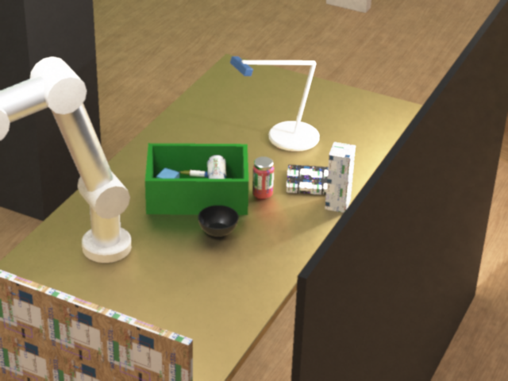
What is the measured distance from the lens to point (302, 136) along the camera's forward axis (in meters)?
3.77

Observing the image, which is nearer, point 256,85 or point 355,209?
point 355,209

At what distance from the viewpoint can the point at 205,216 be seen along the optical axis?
3.38 metres

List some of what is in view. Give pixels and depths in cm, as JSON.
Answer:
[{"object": "bowl", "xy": [217, 220], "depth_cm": 339.5}, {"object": "box", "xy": [340, 177], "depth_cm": 339.2}]

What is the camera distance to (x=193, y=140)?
147.97 inches

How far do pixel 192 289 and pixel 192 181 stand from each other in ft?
1.18

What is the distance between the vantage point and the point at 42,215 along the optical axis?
15.093ft

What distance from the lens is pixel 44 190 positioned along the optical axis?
454.3cm

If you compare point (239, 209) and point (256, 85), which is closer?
point (239, 209)

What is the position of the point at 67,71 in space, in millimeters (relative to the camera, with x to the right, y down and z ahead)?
(-460, -293, 2883)

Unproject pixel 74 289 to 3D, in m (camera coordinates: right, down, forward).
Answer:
(-0.484, 0.266, 3.140)

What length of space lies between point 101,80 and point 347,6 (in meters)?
1.48

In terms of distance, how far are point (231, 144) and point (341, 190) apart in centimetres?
37.0

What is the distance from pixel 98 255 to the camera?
3219mm

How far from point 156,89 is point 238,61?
6.632 ft

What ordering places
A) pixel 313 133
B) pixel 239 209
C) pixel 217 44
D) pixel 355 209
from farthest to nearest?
pixel 217 44 → pixel 313 133 → pixel 239 209 → pixel 355 209

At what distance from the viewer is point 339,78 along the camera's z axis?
5617 mm

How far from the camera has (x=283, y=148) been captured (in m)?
3.72
